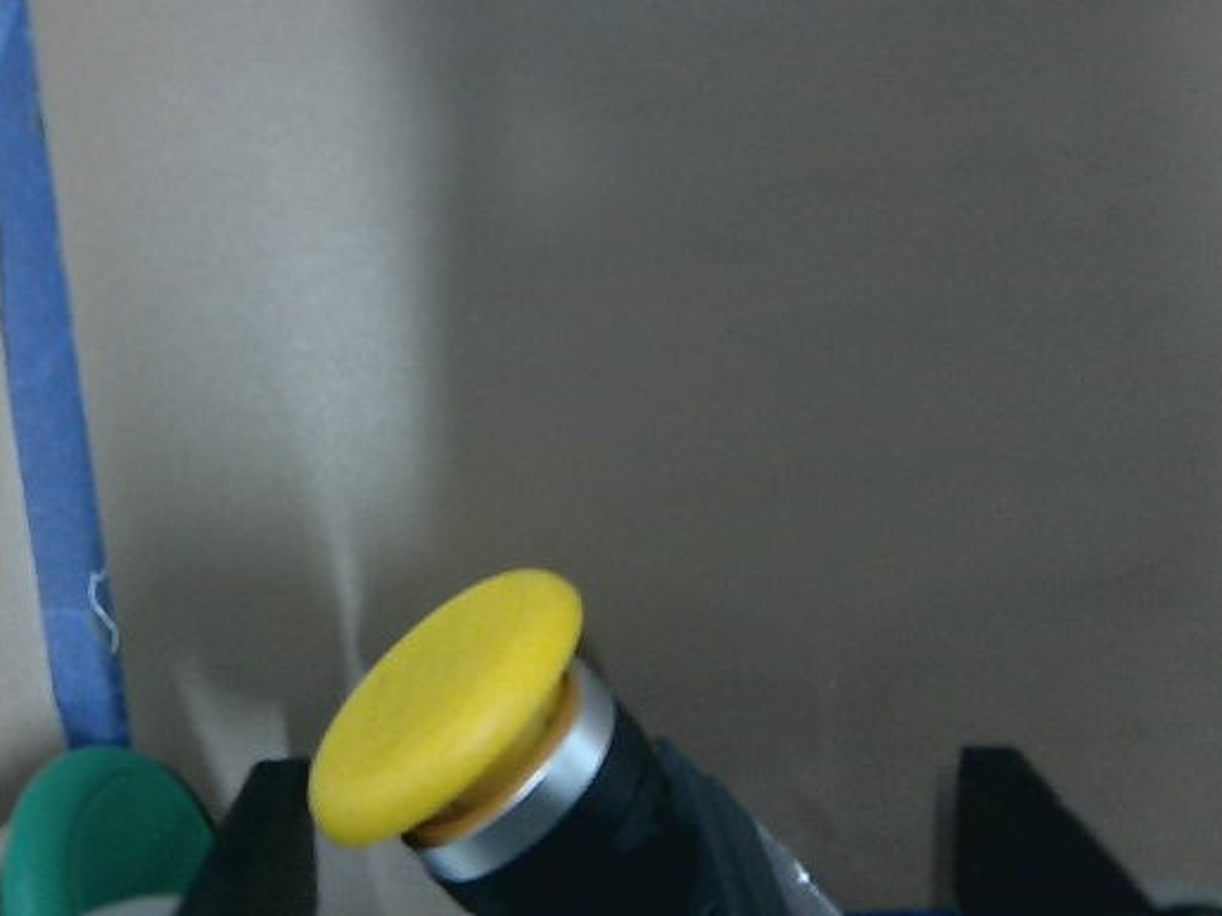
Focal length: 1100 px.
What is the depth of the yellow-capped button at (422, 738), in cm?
12.2
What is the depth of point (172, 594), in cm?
15.4
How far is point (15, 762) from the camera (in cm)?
15.8
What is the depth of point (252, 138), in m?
0.145
